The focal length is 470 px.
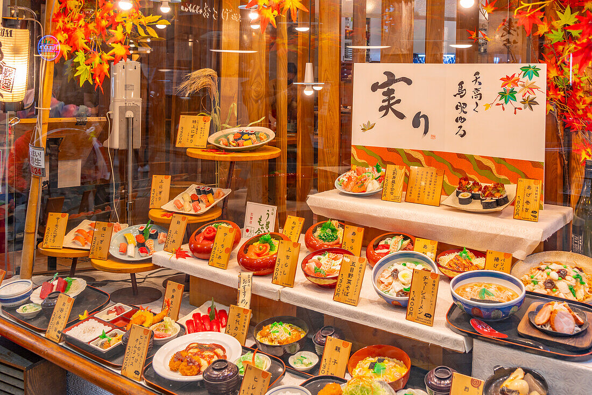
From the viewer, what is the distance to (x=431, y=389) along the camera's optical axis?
190 cm

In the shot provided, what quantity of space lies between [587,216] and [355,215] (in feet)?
3.58

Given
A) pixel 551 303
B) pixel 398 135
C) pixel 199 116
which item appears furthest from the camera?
pixel 199 116

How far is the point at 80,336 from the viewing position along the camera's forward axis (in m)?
2.52

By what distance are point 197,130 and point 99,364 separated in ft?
4.96

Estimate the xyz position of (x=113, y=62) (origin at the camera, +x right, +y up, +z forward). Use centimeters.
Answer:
(-125, 93, 324)

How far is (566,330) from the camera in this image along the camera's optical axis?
167 centimetres

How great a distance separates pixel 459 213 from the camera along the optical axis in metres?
2.26

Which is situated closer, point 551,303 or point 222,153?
point 551,303

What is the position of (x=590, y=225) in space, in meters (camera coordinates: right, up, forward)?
(1.37, -0.13, 2.19)

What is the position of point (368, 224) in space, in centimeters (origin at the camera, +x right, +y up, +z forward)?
(39, -15, 256)

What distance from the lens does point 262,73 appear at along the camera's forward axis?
306cm

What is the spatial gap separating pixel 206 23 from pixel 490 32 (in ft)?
5.97

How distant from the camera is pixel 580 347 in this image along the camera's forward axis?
1.62m

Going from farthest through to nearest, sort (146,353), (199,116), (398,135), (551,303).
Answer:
(199,116), (398,135), (146,353), (551,303)

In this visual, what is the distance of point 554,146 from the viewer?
2.23 m

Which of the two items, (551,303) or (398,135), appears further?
(398,135)

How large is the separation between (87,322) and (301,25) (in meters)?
2.12

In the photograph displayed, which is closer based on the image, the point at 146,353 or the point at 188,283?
the point at 146,353

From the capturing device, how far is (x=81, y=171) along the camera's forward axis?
3.40m

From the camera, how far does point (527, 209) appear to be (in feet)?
6.95

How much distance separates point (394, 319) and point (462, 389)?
38 cm

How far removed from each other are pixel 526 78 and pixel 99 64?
8.78 feet
